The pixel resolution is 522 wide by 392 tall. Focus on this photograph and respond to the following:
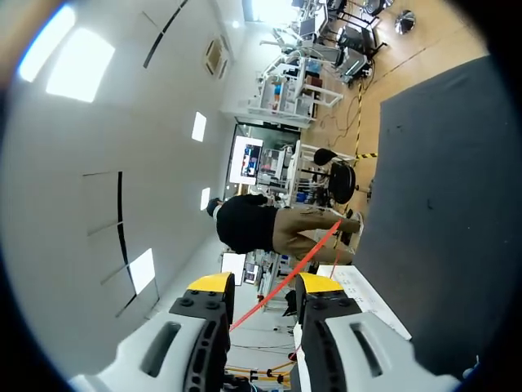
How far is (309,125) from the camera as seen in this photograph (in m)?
4.345

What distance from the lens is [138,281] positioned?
1854 mm

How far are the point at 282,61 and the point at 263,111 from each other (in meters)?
2.318

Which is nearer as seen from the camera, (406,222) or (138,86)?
(406,222)

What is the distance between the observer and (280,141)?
577.3cm

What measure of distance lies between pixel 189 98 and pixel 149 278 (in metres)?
3.200

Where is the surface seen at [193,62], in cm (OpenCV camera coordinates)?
(-125.5, -240.6, 209.3)

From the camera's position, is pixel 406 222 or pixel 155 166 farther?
pixel 155 166

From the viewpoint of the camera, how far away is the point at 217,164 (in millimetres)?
5100

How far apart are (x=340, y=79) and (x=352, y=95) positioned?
1.225ft

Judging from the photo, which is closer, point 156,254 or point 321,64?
point 156,254

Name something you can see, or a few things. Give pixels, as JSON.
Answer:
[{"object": "dark table", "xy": [440, 204]}, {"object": "red tape", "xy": [306, 256]}]

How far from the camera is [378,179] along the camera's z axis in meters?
0.366

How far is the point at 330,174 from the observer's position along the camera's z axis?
2426 millimetres

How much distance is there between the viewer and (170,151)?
2.459 m

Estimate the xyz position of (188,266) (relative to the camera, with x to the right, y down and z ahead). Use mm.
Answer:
(-1915, 1662, 3774)

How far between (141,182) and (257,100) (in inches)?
135.44

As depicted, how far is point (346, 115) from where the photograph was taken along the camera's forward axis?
7.014 ft
